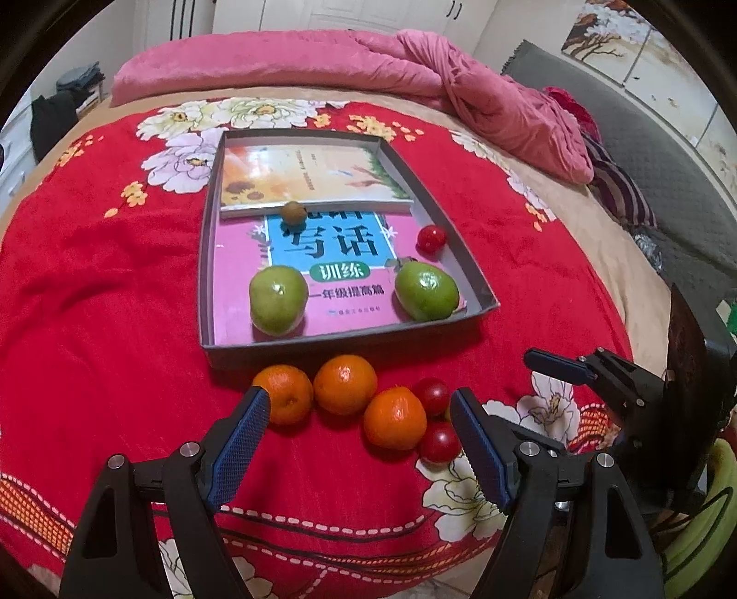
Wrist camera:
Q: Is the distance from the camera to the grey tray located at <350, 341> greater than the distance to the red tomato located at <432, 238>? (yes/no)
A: No
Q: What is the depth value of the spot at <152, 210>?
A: About 207 millimetres
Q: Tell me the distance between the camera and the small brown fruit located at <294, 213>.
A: About 233 millimetres
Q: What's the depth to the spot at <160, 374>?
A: About 152 millimetres
